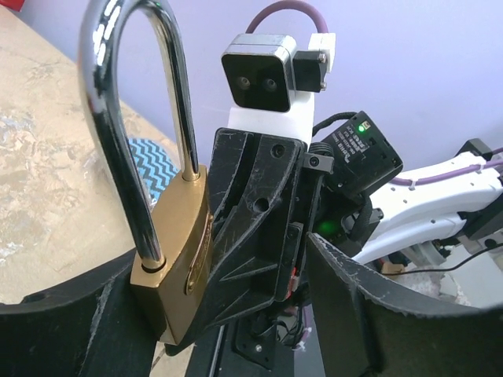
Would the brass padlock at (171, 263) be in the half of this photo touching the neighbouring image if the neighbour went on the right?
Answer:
No
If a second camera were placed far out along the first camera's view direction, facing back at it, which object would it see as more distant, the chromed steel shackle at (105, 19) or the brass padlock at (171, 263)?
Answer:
The chromed steel shackle
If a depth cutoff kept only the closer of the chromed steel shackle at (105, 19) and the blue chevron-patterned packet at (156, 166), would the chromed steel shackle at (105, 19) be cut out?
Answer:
No
